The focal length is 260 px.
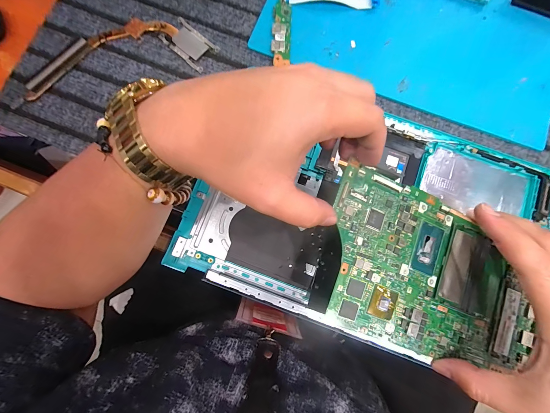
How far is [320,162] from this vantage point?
0.276 m

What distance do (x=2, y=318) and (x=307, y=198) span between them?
0.247 meters

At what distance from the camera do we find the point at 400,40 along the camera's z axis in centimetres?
29.9

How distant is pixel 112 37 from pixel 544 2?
0.505 meters

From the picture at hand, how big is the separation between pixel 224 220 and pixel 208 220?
1.6 cm

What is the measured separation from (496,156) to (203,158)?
1.013 ft

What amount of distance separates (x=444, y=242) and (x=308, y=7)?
0.295 metres

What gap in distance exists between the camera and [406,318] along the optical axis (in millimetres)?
216

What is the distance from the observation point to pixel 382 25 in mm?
300

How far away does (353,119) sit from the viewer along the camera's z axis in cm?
15.5

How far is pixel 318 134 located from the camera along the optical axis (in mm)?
150

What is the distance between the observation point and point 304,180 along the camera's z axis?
0.269 metres

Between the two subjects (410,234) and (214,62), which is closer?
(410,234)

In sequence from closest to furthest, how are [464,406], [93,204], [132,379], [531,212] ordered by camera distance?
1. [93,204]
2. [132,379]
3. [531,212]
4. [464,406]

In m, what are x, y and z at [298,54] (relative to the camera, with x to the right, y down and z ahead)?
(0.026, -0.172, 0.289)

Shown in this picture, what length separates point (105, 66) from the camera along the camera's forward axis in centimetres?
28.6

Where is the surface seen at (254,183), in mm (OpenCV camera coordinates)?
(-12, -14, 154)

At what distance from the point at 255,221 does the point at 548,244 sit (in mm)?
228

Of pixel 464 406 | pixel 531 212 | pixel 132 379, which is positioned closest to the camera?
pixel 132 379

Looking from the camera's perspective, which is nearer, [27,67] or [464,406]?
[27,67]

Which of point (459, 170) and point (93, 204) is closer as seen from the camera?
point (93, 204)

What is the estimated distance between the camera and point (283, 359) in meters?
0.302

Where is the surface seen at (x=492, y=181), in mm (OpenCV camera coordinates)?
(235, -27, 282)
